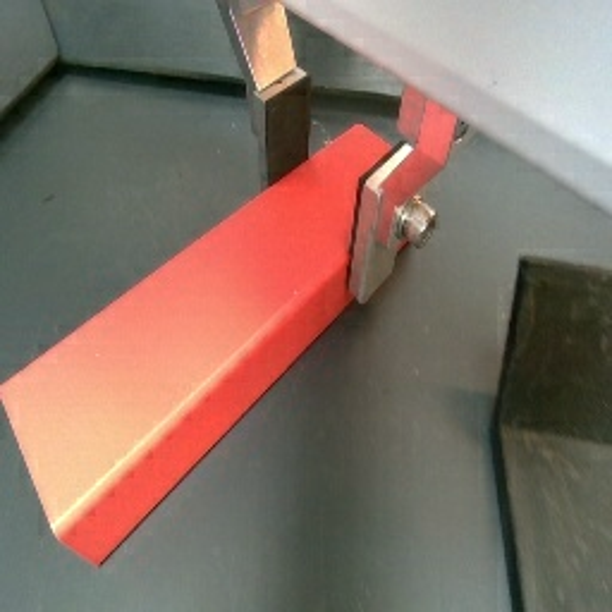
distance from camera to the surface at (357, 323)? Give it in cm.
14.7 centimetres.

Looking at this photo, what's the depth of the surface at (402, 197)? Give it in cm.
12.5 centimetres.

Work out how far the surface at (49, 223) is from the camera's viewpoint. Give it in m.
0.173 metres.

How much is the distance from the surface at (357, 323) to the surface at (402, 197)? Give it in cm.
4.1 centimetres.

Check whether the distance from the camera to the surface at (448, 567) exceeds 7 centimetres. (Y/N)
Y.

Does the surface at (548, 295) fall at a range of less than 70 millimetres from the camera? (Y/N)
N.

